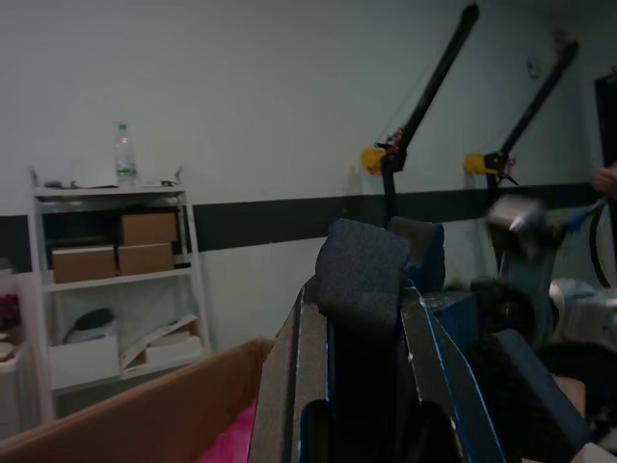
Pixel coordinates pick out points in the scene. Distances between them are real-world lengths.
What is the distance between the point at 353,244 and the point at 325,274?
0.01 metres

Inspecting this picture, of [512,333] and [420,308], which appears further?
[512,333]

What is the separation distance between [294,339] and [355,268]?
2.0 centimetres

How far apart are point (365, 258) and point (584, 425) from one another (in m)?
0.08

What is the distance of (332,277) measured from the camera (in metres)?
0.08

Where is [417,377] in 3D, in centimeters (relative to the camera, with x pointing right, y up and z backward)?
(1.8, -2.5, -6.6)

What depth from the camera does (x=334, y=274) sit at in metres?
0.08

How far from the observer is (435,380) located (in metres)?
0.07

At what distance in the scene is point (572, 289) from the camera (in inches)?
12.97

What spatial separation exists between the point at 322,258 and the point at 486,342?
0.213ft

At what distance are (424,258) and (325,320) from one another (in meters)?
0.06

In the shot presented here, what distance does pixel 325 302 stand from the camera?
0.08 meters

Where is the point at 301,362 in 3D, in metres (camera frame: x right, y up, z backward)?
(-0.002, -0.023, -0.068)

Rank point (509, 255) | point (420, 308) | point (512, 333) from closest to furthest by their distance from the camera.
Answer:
1. point (420, 308)
2. point (512, 333)
3. point (509, 255)

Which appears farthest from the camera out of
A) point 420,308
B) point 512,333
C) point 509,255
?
point 509,255

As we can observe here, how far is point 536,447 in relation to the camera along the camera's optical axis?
106mm

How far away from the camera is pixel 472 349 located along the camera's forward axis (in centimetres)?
12.1

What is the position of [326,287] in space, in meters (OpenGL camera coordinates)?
(0.003, -0.012, -0.079)

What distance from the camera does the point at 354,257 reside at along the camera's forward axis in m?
0.09

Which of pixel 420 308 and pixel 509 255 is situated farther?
pixel 509 255

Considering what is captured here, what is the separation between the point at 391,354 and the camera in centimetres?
7.8
